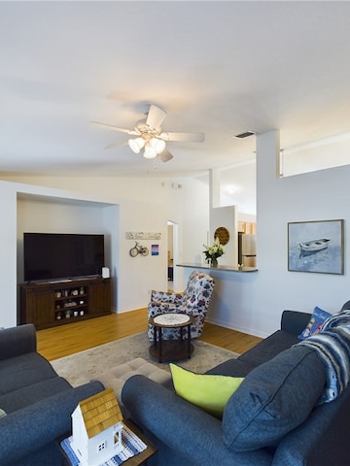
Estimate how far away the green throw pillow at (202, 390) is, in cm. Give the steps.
Opposite edges: (169, 364), (243, 379)
Real span ≈ 36.3 cm
Span in the image = √((243 − 169)² + (379 − 364)²) = 76 px
Focal length ≈ 260 px
Distance from the camera = focal length × real span / span in the image = 260 × 36.3 / 76 = 124.2 cm
